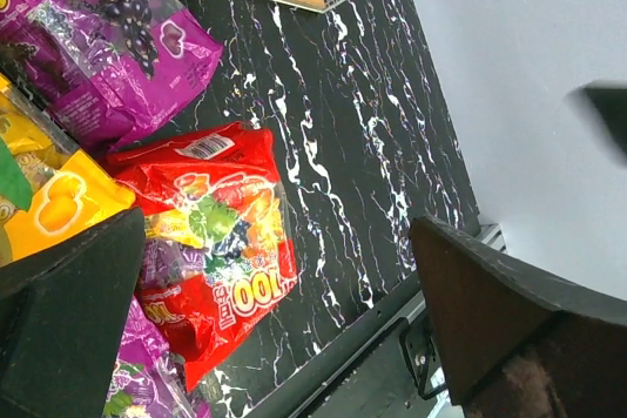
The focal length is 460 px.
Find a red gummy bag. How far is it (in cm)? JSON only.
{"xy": [220, 267], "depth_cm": 33.4}
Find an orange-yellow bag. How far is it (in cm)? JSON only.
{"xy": [0, 184], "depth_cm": 23.3}
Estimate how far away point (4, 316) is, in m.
0.071
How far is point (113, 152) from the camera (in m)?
0.319
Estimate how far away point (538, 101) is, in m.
0.760
